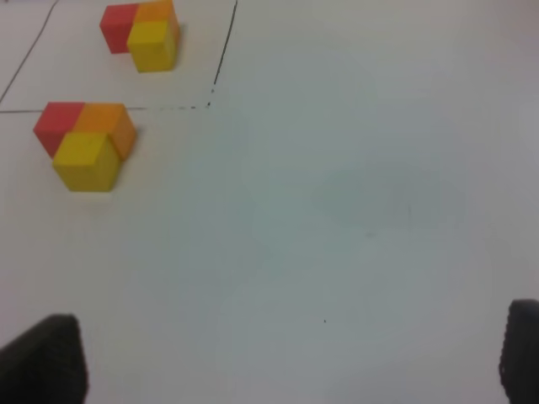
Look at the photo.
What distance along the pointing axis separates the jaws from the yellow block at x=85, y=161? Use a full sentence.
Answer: Projected onto the approach axis, the distance from the fingertips to the yellow block at x=85, y=161 comes to 34.1cm.
